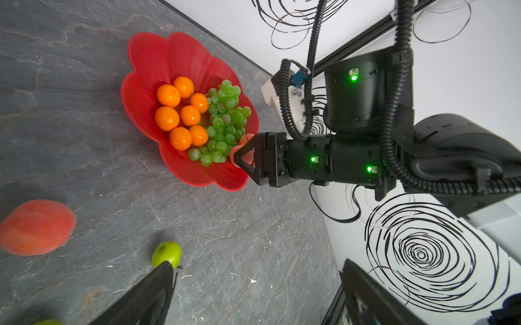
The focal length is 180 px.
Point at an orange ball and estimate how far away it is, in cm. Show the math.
Location: (180, 134)
Edge pixels: (174, 147), (187, 129)
Size in pixels = √((187 - 174)² + (147 - 129)²) = 22 px
Real size ≈ 3.1 cm
Depth = focal length × real size / size in pixels = 180 × 3.1 / 22 = 25.4 cm
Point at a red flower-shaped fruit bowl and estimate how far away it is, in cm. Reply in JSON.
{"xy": [163, 59], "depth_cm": 28.3}
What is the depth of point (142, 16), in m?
0.310
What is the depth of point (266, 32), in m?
0.529
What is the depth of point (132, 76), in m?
0.218
